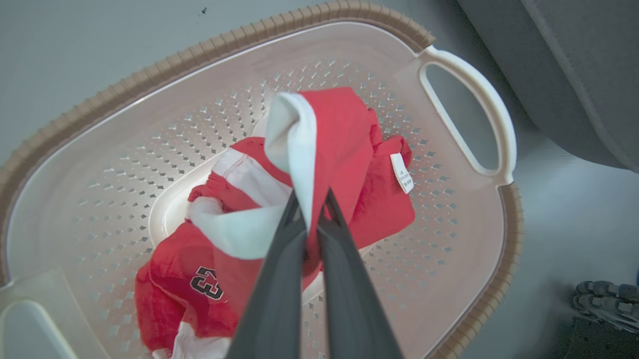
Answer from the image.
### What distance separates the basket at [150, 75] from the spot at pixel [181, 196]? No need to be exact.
around 16 centimeters

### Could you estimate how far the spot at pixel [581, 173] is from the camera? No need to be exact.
around 40 centimeters

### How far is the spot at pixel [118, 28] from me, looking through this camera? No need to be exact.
around 29 centimeters

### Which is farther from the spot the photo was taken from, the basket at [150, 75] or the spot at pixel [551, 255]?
the spot at pixel [551, 255]

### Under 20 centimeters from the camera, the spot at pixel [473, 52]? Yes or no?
no

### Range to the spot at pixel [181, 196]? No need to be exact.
around 26 centimeters

